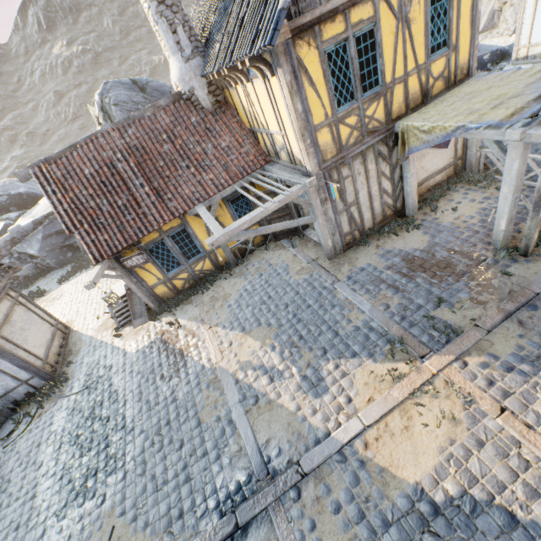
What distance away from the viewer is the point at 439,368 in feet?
17.8

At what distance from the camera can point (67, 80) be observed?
61.9m

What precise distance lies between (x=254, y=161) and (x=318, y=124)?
3.14 meters

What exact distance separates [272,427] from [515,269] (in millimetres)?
6694

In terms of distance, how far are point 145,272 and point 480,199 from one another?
11335mm

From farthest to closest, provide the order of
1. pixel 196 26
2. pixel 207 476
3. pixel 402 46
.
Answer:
pixel 196 26
pixel 402 46
pixel 207 476

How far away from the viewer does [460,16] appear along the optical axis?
684 cm

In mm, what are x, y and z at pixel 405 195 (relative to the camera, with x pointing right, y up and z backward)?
(4354, 2416, -8734)

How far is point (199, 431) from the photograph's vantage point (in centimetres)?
638

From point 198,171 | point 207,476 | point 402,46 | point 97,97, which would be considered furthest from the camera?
point 97,97

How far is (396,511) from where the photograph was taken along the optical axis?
4230 mm

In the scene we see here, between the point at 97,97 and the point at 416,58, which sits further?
the point at 97,97

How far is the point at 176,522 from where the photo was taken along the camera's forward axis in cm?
522

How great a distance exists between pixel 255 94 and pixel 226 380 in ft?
25.5

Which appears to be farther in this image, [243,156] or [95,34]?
[95,34]

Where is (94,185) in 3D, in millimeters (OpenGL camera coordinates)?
(-5706, 2751, -8758)

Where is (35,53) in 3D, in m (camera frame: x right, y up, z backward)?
(-62.71, 57.96, -72.31)

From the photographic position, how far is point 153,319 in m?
10.1

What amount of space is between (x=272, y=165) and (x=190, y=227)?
356cm

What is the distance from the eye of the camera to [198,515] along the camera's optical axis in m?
5.18

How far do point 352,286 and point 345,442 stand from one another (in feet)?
13.2

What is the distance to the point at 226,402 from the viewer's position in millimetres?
6652
